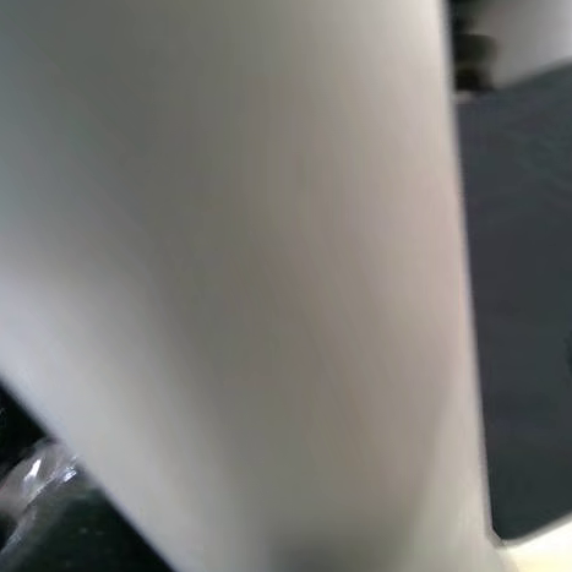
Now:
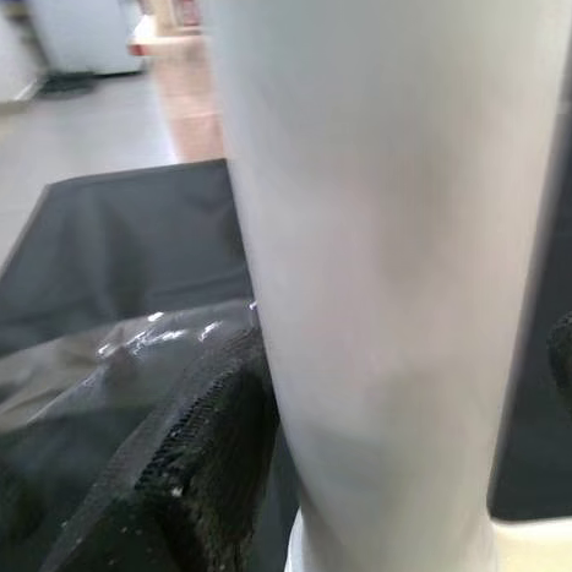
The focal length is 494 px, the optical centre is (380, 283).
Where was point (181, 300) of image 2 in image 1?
hidden
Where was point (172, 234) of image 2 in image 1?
hidden
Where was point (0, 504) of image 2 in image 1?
out of view
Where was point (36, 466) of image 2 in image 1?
out of view
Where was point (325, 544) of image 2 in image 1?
out of view
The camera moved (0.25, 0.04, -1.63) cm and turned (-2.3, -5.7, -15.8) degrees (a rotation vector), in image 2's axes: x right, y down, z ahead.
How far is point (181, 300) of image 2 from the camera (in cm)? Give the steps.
In image 1: hidden, so can't triangulate
Depth ≈ 28.4 cm
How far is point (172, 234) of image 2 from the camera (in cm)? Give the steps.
In image 1: hidden, so can't triangulate
Depth ≈ 34.0 cm
